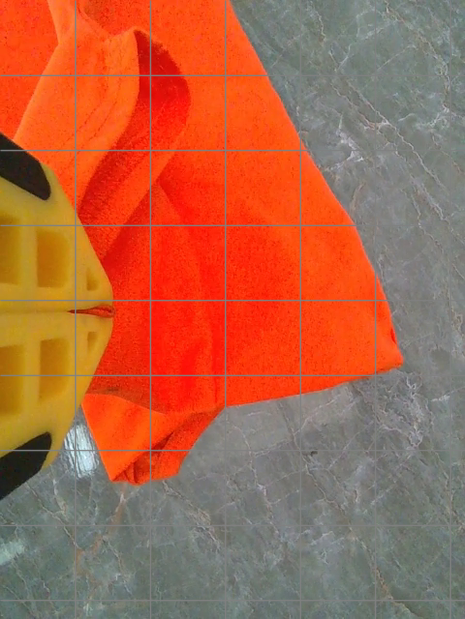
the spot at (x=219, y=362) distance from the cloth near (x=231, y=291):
39 millimetres
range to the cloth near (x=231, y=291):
210 millimetres
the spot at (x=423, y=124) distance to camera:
262 millimetres
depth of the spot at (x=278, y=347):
213 millimetres
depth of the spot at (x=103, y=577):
230 millimetres
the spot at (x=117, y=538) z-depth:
232 millimetres
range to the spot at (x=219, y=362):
205 millimetres
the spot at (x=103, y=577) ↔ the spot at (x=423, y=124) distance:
364 millimetres
